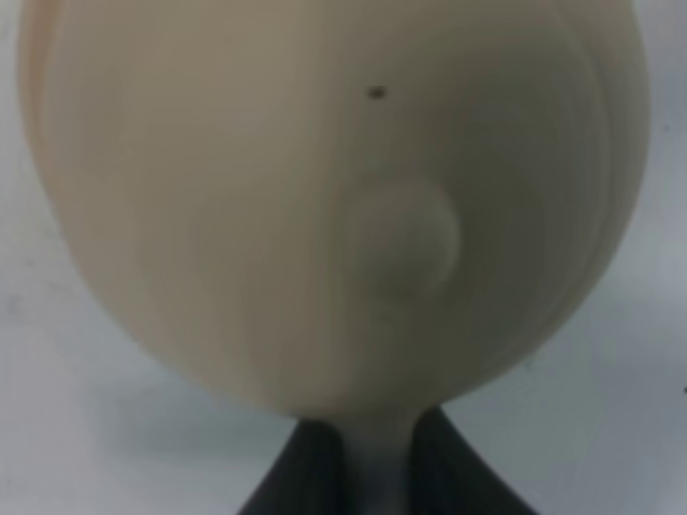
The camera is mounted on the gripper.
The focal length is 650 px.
Input: Estimate the camera's range to the point at (658, 166). Tell me briefly.
Output: Along the camera's viewing axis, the point at (658, 166) is 16.7 centimetres out.
Input: Checking: how far is the point at (572, 371) from my camera right now? Tell me briefly.
Output: The point at (572, 371) sits 19.0 centimetres from the camera.
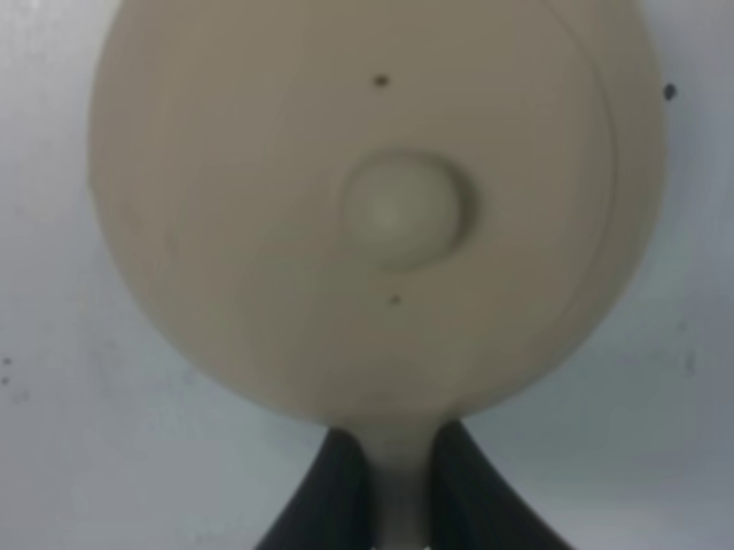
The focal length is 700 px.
Input: Estimate the camera's range to the point at (501, 468). Tell me briefly.
Output: Along the camera's viewing axis, the point at (501, 468) is 19.2 centimetres out.
Input: Checking: how far is the point at (48, 343) from my camera right now? Tell me briefly.
Output: The point at (48, 343) sits 17.3 centimetres from the camera.
